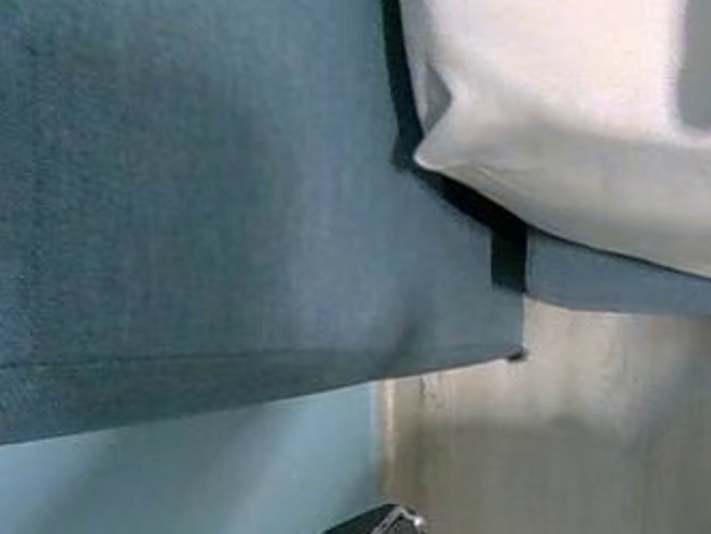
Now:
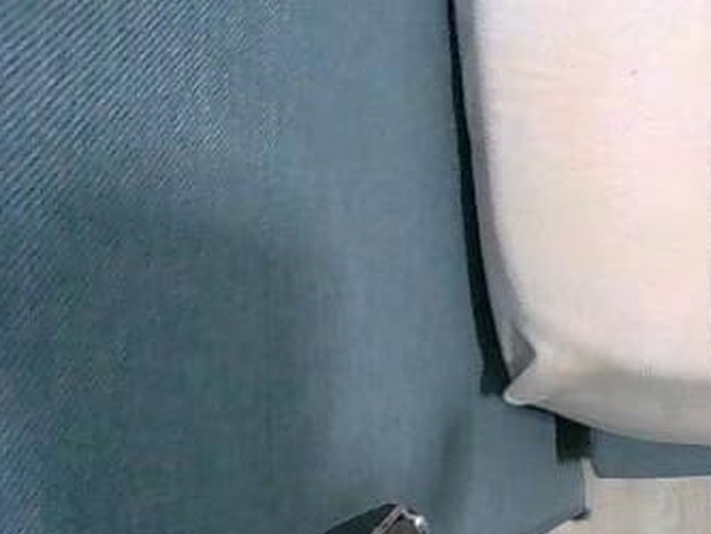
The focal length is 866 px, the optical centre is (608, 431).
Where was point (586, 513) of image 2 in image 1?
[522, 354]
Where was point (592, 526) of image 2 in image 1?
[528, 369]
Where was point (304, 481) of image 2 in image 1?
[97, 148]
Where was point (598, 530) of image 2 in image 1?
[535, 375]
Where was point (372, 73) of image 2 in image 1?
out of view
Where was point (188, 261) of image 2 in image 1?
out of view
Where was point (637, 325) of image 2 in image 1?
[575, 65]
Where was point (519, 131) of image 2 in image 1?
out of view
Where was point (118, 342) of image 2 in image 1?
out of view
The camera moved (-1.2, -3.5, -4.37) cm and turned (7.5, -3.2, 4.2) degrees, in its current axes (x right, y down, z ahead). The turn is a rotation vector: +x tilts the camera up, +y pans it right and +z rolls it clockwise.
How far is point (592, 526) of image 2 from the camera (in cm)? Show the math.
Same point in image 1: (528, 369)
Lens distortion: small
With the camera's turn undone = (528, 369) rotated by (-7.5, 3.2, -4.2) degrees = (576, 487)
Shift in y = 487 − 526 = -39 px
Pixels from centre = 487 − 431 = 56 px
Depth = (focal length × move down − pixels from centre × move ahead) / shift = (866 × (-3.5) − 56 × (-4.37)) / (-39) = (-3031 − (-244.72)) / (-39) = -2786.28 / (-39) = 71.4 cm
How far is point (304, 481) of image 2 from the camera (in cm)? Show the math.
Same point in image 1: (97, 148)
Lens distortion: small
With the camera's turn undone = (97, 148) rotated by (-7.5, 3.2, -4.2) degrees = (160, 309)
Shift in y = 309 − 481 = -172 px
Pixels from centre = 309 − 431 = -122 px
Depth = (focal length × move down − pixels from centre × move ahead) / shift = (866 × (-3.5) − (-122) × (-4.37)) / (-172) = (-3031 − 533.14) / (-172) = -3564.14 / (-172) = 20.7 cm
